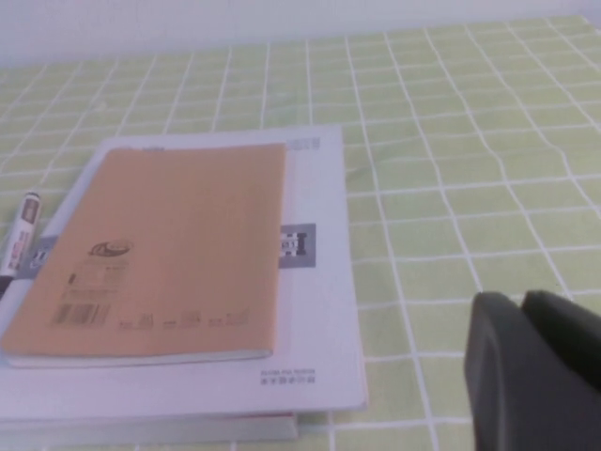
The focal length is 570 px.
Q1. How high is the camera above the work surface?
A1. 24.7cm

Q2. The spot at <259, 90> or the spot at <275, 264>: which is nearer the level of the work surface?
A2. the spot at <259, 90>

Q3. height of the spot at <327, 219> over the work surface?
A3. 2.1cm

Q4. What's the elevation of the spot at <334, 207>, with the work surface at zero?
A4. 2.1cm

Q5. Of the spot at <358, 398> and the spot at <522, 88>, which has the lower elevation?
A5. the spot at <522, 88>

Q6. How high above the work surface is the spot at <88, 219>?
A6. 3.1cm

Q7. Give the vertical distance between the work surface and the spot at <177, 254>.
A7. 2.9cm

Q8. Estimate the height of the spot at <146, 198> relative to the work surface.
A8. 3.0cm

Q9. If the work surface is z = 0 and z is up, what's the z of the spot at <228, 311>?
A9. 2.8cm

